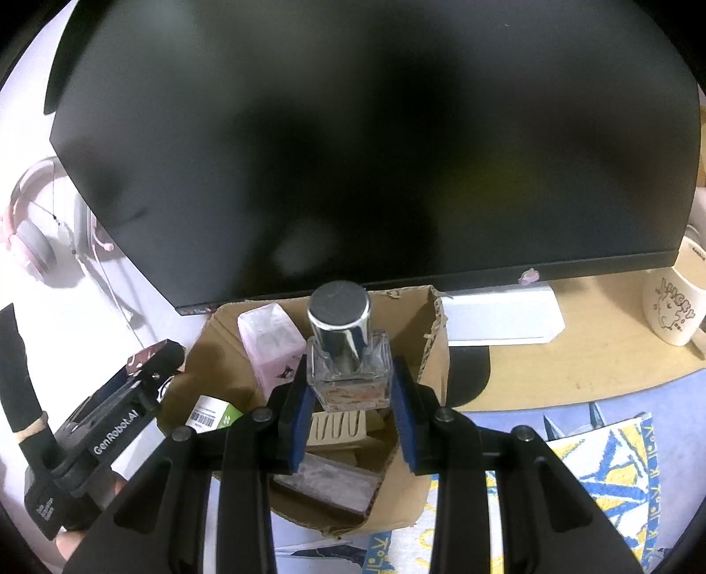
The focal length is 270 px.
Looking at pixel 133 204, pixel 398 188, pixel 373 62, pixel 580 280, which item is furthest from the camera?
pixel 580 280

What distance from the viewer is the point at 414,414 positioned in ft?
0.254

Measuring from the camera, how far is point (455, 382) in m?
0.233

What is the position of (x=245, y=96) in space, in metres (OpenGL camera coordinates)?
(-0.061, 0.114, -0.118)

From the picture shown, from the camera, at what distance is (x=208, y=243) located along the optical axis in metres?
0.222

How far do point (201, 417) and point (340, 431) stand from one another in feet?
0.415

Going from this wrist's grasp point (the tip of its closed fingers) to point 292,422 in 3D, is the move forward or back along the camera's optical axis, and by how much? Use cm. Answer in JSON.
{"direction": "back", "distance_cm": 5.6}

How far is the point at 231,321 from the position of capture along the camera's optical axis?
0.291 m

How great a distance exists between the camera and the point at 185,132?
138mm

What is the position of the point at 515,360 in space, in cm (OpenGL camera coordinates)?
(15.8, -6.4, -22.3)

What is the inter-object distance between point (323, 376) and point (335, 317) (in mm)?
30

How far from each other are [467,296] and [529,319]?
0.064 meters

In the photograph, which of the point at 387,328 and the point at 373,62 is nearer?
the point at 373,62

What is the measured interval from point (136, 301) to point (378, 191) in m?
0.471

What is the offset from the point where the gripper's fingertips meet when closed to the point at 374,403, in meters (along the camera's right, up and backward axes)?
(0.009, -0.013, 0.012)

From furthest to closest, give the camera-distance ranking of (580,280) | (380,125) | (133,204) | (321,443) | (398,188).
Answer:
1. (580,280)
2. (133,204)
3. (321,443)
4. (398,188)
5. (380,125)

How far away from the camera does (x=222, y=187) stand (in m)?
0.173

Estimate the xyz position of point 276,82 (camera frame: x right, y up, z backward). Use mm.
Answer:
(-41, 114, -111)

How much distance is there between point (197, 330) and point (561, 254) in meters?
0.587

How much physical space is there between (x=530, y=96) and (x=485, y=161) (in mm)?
48

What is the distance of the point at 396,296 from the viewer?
0.191 m

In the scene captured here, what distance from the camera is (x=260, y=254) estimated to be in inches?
8.60

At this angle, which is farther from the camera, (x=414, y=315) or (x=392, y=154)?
(x=414, y=315)

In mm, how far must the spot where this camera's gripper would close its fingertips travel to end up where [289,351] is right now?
77

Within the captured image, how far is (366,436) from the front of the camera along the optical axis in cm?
16.6

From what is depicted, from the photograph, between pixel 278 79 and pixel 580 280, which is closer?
pixel 278 79

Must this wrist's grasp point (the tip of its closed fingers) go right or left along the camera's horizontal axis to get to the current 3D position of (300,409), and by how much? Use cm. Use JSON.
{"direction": "left", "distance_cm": 1.8}
